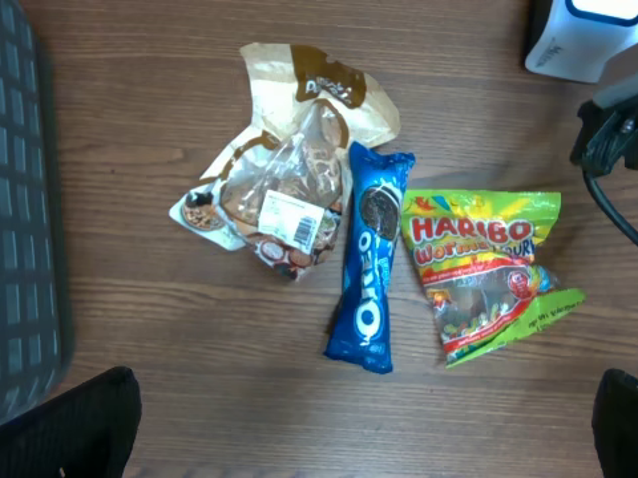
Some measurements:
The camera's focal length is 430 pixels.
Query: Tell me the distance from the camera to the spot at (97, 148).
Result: 417mm
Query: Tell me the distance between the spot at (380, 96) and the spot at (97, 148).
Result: 264mm
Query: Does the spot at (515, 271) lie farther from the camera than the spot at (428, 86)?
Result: no
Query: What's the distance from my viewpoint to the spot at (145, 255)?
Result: 407mm
